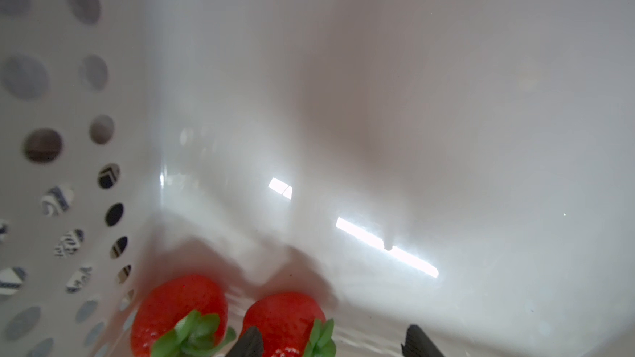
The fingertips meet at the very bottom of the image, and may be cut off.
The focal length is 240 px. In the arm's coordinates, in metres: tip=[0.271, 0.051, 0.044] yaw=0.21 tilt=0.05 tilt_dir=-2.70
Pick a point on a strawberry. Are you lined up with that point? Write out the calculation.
Strawberry: pixel (287, 316)
Spot straight below the gripper: (338, 279)
Error right in the picture ≈ -0.023 m
Error up in the picture ≈ -0.005 m
Picture right, in the arm's axes = (cos(yaw), sin(yaw)) = (cos(0.21), sin(0.21)) = (0.978, 0.208)
Picture up, in the arm's axes = (-sin(yaw), cos(yaw)) = (-0.208, 0.978)
Move = error right × picture right + error up × picture up = -0.023 × (0.978, 0.208) + (-0.005) × (-0.208, 0.978) = (-0.021, -0.010) m
Target = tip + move = (0.271, 0.051) + (-0.021, -0.010) = (0.250, 0.041) m
Distance to move = √((-0.021)² + (-0.010)²) = 0.023 m
Lined up (within 0.02 m)? 0.023 ≥ 0.02, so no
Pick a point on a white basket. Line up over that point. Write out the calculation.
White basket: pixel (476, 120)
Spot straight below the gripper: (338, 279)
Error right in the picture ≈ 0.047 m
Error up in the picture ≈ 0.073 m
Picture right, in the arm's axes = (cos(yaw), sin(yaw)) = (cos(0.21), sin(0.21)) = (0.978, 0.208)
Picture up, in the arm's axes = (-sin(yaw), cos(yaw)) = (-0.208, 0.978)
Move = error right × picture right + error up × picture up = 0.047 × (0.978, 0.208) + 0.073 × (-0.208, 0.978) = (0.031, 0.081) m
Target = tip + move = (0.271, 0.051) + (0.031, 0.081) = (0.302, 0.132) m
Distance to move = √(0.031² + 0.081²) = 0.087 m
Lined up to begin with (within 0.02 m)? 0.087 ≥ 0.02, so no
